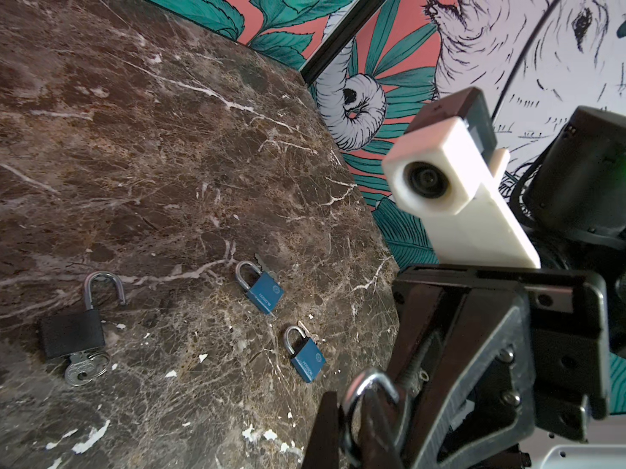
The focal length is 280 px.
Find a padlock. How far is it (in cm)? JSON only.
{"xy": [263, 294], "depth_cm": 33.1}
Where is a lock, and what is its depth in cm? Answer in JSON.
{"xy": [72, 334], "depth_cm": 19.9}
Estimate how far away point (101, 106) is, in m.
0.29
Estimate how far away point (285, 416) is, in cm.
30.4
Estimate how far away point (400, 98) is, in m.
0.66
